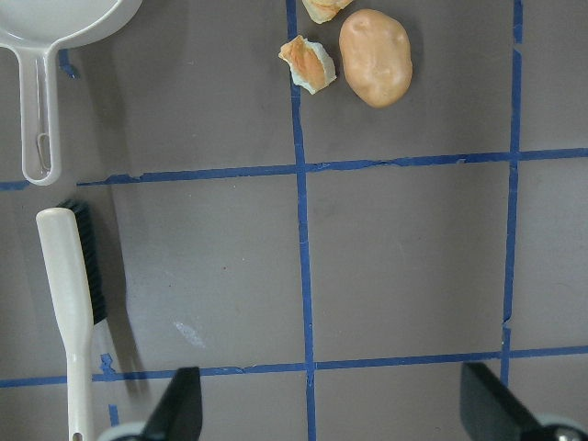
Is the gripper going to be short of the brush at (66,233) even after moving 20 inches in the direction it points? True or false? false
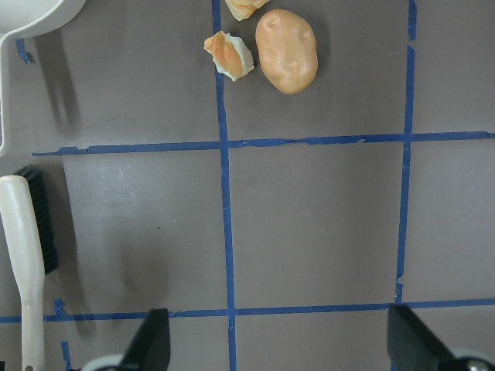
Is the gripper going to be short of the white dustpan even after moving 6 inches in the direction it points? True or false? true
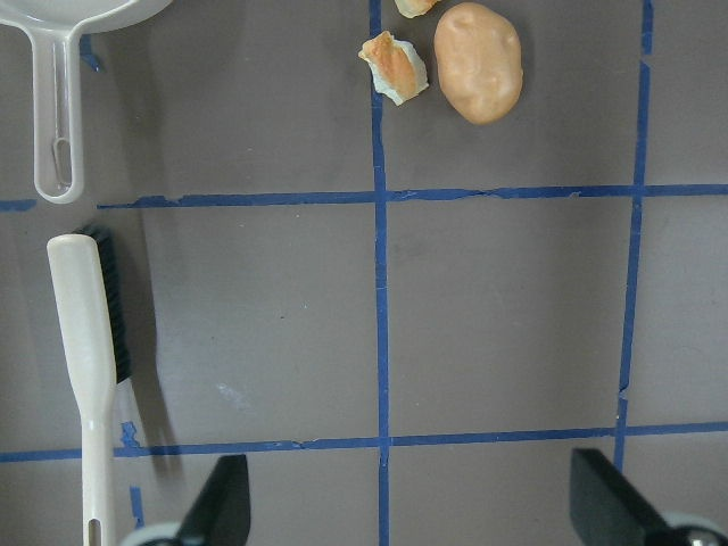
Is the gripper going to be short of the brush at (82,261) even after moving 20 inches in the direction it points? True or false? false
